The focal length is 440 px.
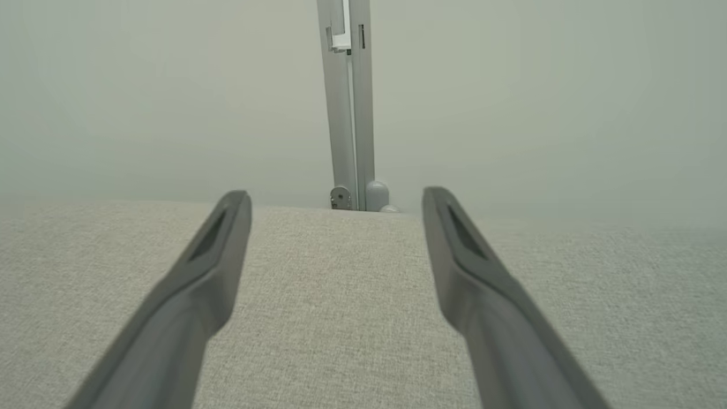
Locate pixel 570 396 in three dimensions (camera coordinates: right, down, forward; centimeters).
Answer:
(2.9, 2.7, 6.6)

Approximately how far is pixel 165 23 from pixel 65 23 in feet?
0.644

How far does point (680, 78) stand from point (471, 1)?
29.2 centimetres

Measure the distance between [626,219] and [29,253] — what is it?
78.5cm

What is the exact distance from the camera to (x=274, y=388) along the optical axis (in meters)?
0.254

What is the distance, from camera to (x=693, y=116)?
2.019ft

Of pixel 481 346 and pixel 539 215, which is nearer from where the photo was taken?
pixel 481 346

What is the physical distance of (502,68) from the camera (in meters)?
0.621

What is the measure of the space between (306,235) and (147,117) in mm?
512

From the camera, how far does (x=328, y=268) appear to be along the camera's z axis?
1.148ft

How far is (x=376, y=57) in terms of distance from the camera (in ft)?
2.104

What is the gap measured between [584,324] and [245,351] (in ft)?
0.709

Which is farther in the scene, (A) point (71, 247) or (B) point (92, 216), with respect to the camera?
(B) point (92, 216)

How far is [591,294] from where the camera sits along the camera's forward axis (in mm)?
322

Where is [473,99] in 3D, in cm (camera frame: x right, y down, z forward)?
(16.2, -15.6, 65.0)

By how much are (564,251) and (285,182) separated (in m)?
0.497

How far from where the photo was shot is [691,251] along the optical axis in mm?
373

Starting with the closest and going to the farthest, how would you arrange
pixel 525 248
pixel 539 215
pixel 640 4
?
pixel 525 248 < pixel 640 4 < pixel 539 215

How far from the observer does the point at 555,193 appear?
27.76 inches

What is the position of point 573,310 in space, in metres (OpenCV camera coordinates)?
(0.138, 0.070, 0.309)

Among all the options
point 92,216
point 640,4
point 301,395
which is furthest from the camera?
point 640,4

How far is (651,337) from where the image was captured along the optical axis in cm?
28.8

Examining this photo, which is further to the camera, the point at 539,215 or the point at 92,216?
the point at 539,215
